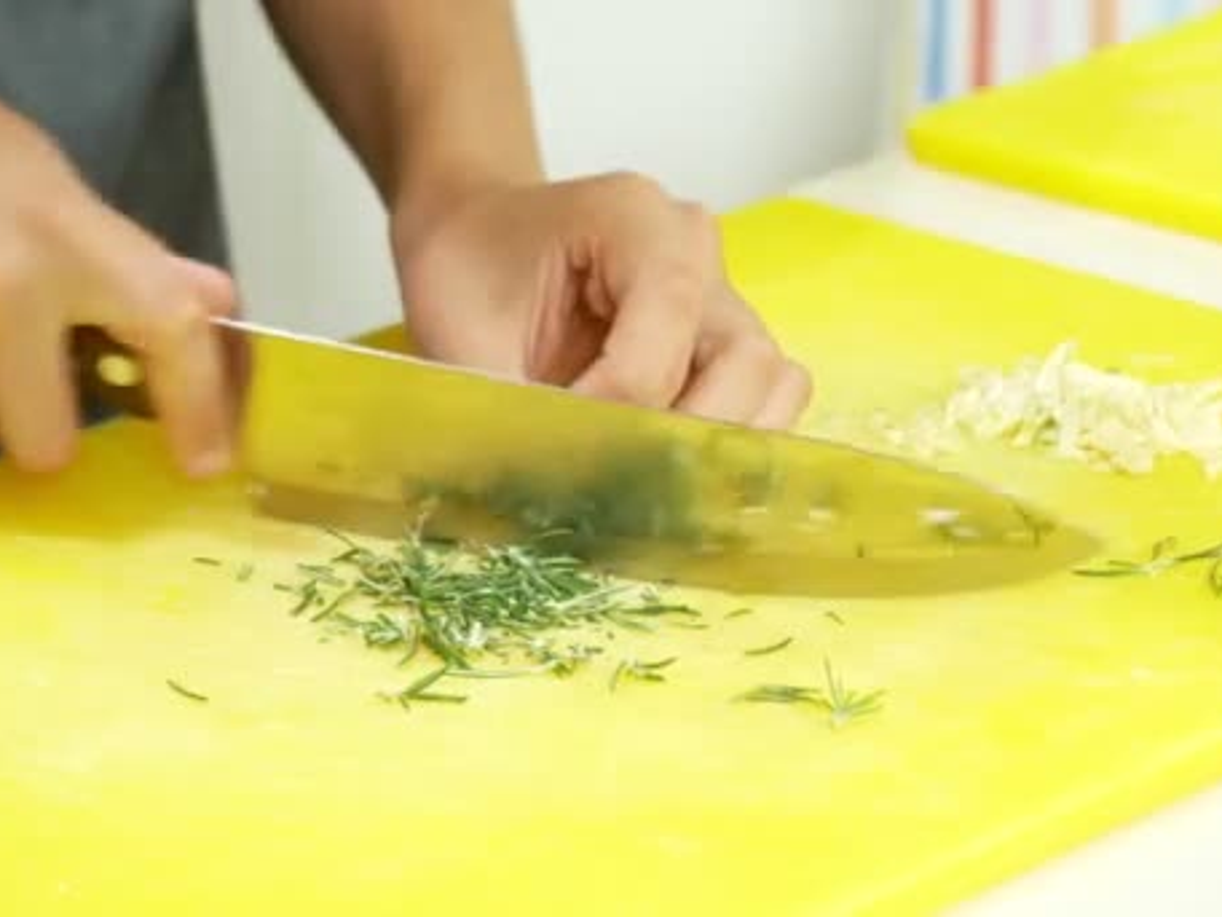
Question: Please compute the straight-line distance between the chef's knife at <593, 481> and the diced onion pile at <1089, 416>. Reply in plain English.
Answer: Roughly 13.3 centimeters.

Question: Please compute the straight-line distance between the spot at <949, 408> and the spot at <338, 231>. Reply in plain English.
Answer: Roughly 46.6 centimeters.

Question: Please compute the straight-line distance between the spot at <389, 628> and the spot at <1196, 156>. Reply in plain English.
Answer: Roughly 39.9 centimeters.

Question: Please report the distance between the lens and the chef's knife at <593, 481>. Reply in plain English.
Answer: 90.9 centimeters from the camera.

